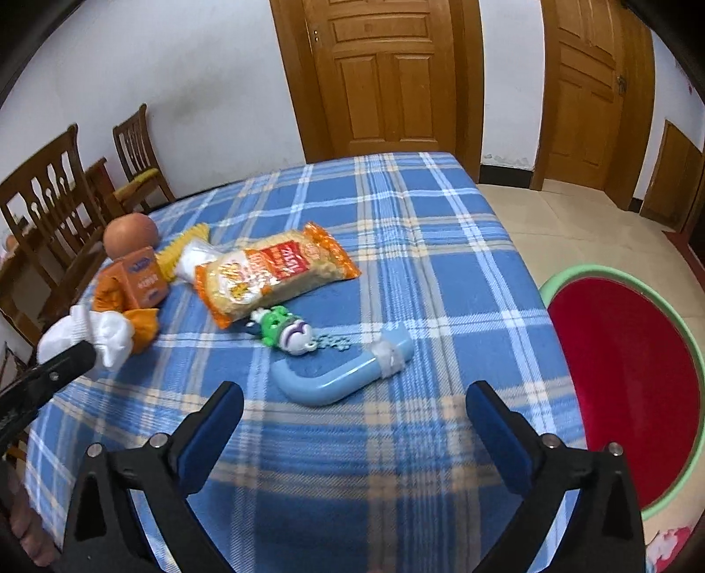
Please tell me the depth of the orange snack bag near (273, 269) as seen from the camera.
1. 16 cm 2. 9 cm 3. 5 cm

1

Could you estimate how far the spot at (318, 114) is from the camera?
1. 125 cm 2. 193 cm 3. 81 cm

1

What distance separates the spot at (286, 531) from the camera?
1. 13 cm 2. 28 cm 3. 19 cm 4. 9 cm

4

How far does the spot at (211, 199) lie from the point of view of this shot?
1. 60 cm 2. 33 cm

2

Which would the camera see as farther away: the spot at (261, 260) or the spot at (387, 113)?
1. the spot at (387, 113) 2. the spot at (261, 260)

1

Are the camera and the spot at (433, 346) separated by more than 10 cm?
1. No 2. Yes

2

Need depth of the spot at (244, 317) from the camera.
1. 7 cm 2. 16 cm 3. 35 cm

2

